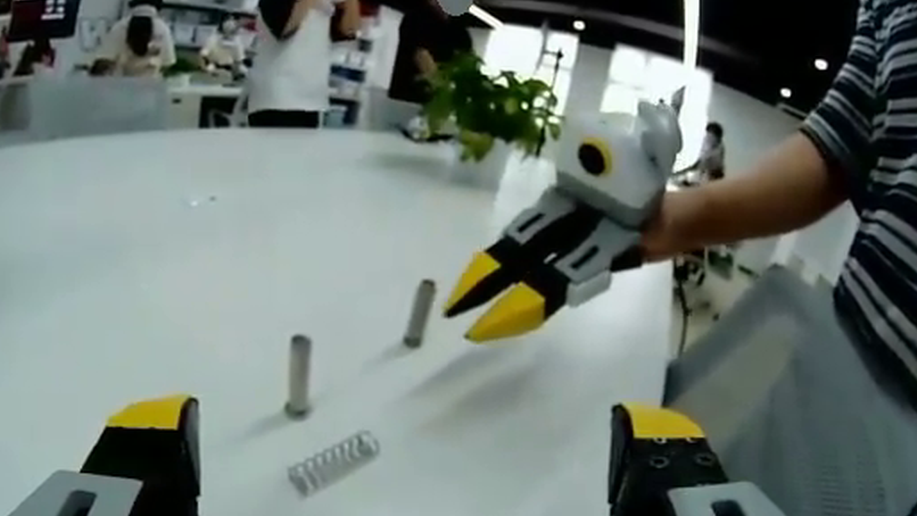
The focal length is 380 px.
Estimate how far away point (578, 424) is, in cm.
23.6
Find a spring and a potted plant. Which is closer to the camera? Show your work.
Spring: pixel (325, 466), depth ≈ 17.2 cm
Potted plant: pixel (500, 113), depth ≈ 85.3 cm
Comparison: 17.2 < 85.3
Closer to the camera: spring
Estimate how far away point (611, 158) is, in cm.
20.9
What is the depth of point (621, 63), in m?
4.177
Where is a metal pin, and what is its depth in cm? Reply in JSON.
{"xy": [298, 407], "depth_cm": 20.2}
